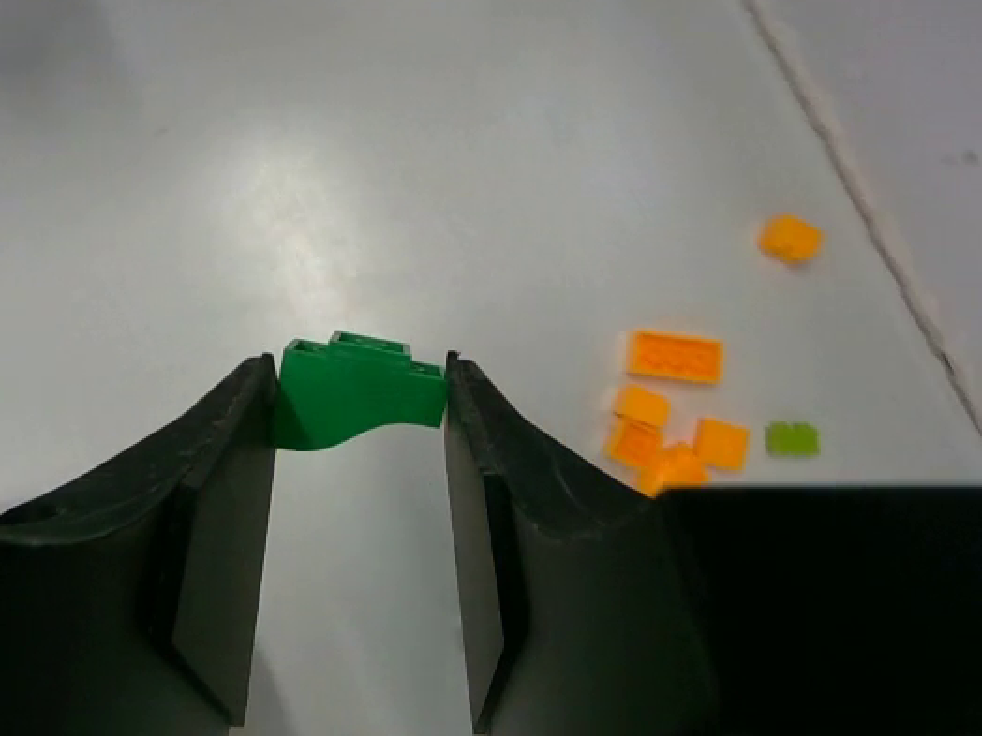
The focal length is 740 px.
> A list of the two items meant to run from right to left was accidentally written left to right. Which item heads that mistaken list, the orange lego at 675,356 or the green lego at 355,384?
the green lego
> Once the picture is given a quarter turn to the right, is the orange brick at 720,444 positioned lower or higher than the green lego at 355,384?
lower
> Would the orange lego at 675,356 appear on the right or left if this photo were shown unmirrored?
right
